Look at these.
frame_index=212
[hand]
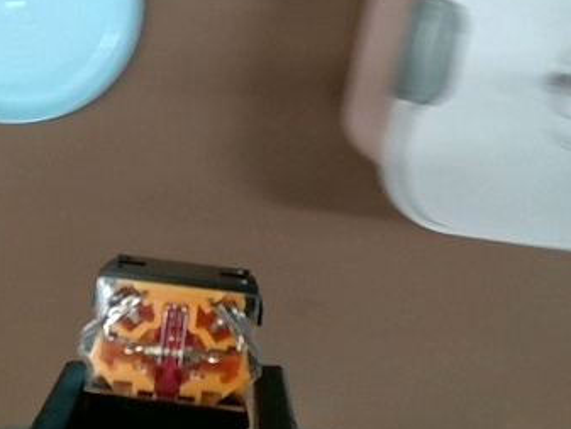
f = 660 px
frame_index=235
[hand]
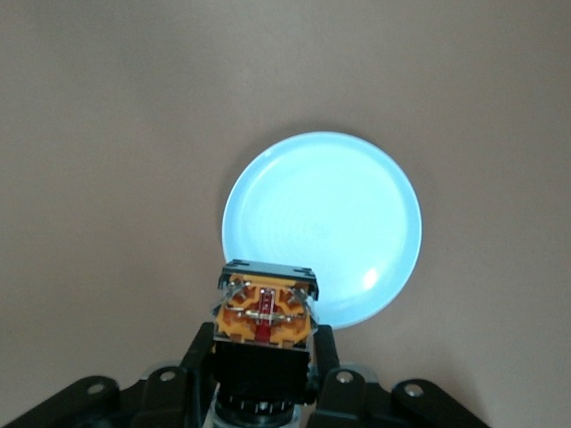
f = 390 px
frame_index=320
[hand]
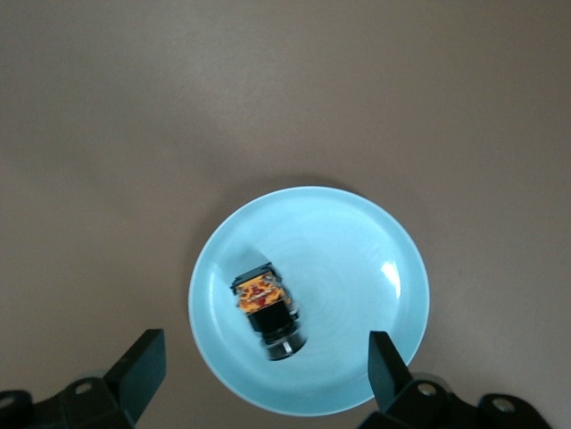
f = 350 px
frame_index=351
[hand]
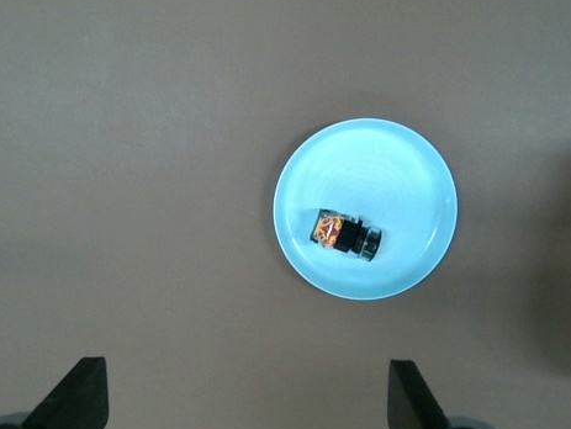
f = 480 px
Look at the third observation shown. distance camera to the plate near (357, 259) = 10.9 in
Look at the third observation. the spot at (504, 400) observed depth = 3.8 in
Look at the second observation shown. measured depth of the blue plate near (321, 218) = 14.7 in
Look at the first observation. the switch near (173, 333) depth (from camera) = 5.3 in
